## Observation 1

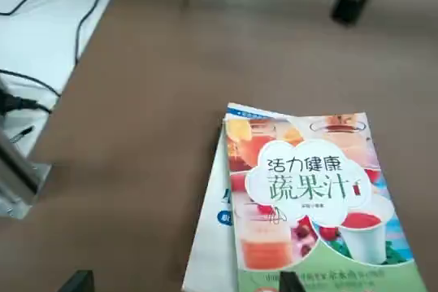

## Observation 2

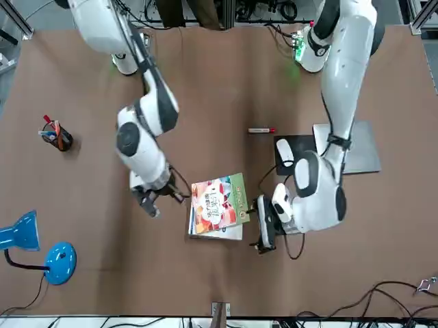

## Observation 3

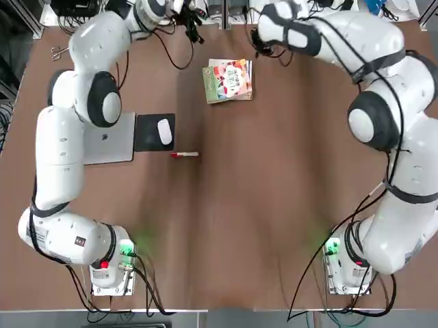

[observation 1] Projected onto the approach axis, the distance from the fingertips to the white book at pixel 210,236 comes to 17.0 cm.
